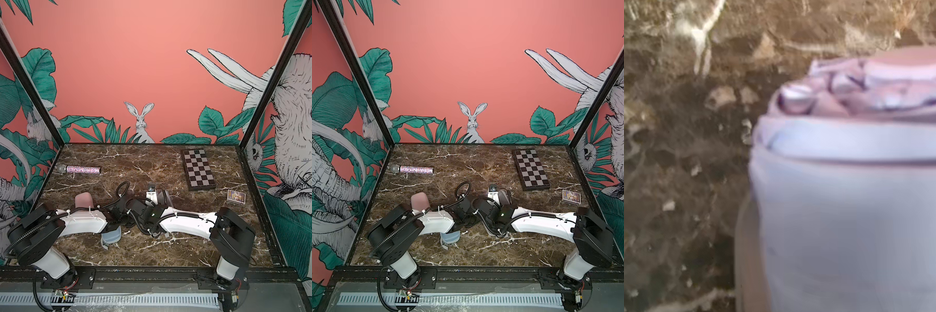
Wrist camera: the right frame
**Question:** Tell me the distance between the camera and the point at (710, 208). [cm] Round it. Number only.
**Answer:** 22

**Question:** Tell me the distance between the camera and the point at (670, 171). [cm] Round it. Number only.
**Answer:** 23

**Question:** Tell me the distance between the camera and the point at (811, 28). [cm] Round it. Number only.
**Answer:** 23

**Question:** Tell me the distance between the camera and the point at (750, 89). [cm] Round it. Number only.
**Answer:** 23

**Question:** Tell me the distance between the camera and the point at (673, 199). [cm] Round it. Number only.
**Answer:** 22

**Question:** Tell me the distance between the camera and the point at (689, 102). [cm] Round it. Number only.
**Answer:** 24

